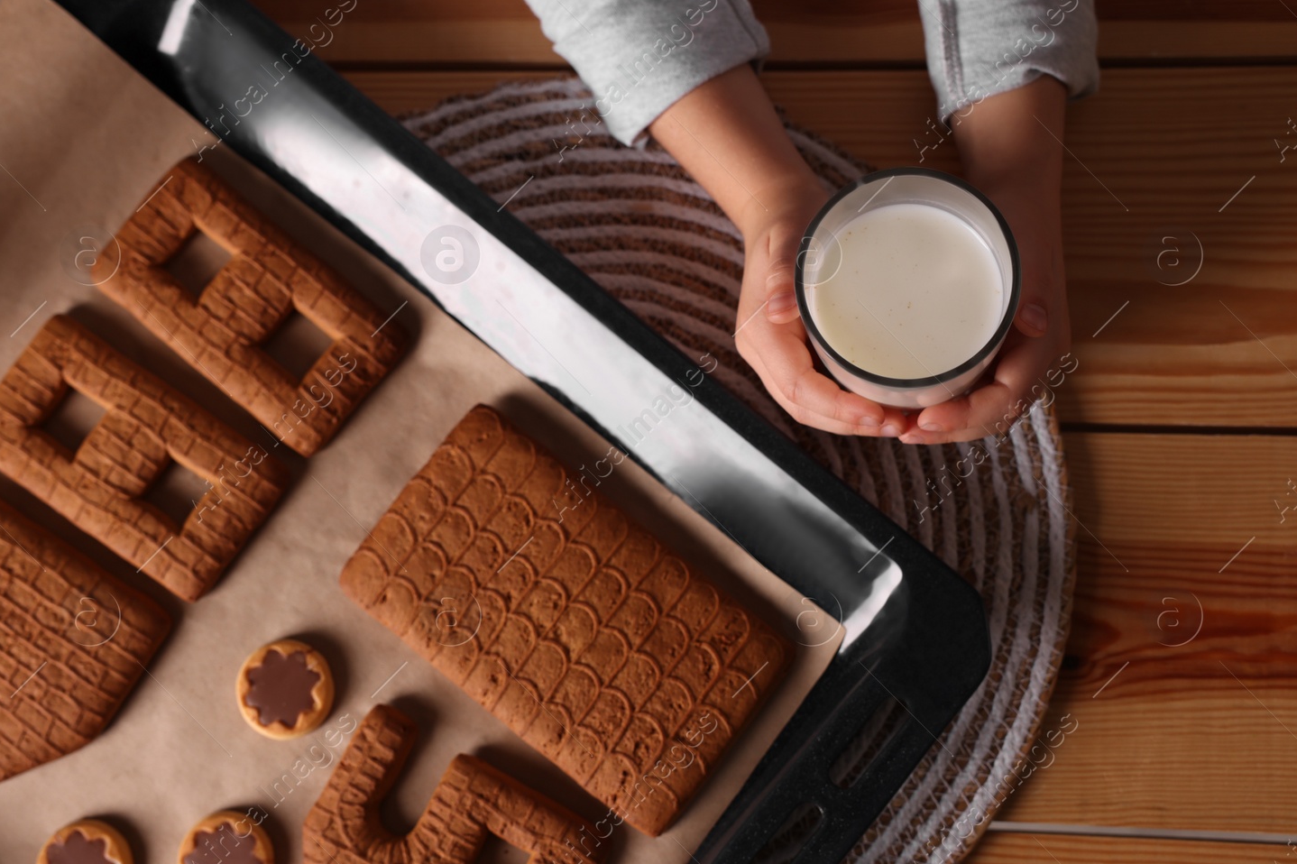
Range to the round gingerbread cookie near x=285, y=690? approx. 46cm
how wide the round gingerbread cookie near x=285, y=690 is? approx. 3cm
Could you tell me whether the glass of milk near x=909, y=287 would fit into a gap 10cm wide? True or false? true
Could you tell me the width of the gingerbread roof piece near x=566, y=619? approx. 8cm
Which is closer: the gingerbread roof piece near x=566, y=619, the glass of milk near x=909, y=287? the glass of milk
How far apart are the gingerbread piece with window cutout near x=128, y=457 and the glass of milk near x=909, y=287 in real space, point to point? approx. 28cm
